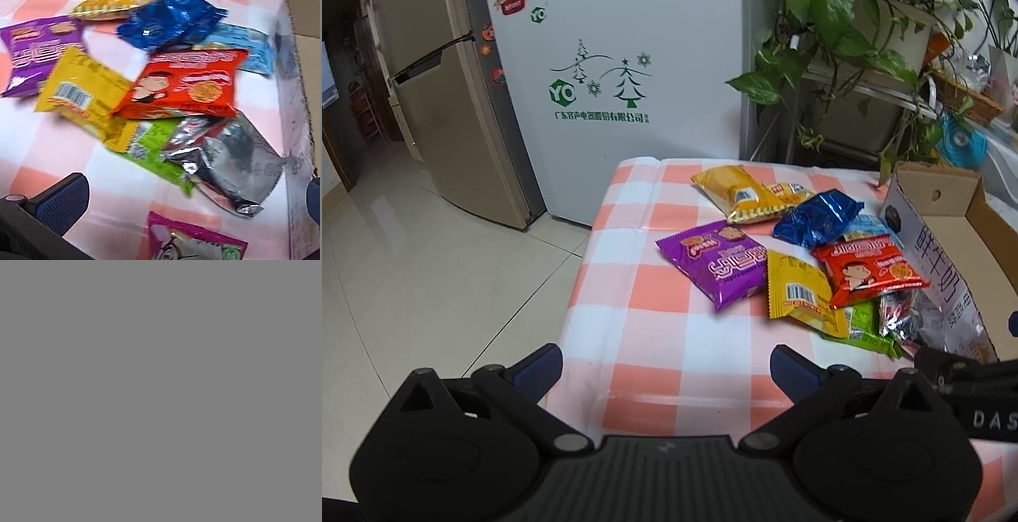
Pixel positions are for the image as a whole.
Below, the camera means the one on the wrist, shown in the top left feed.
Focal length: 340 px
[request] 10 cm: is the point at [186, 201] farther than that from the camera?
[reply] yes
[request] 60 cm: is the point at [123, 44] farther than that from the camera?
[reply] no
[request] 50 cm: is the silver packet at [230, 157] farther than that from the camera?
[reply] no
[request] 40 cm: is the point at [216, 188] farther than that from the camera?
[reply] no
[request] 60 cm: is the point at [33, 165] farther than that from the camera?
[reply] no
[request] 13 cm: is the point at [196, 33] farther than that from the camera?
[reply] yes
